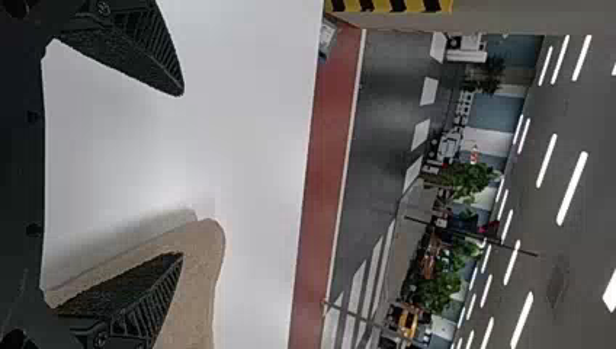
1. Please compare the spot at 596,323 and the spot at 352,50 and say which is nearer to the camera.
The spot at 352,50.
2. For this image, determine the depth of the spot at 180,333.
About 1.2 feet.
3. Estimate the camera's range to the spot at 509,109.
About 38.4 feet.
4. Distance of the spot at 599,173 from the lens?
About 13.9 feet.
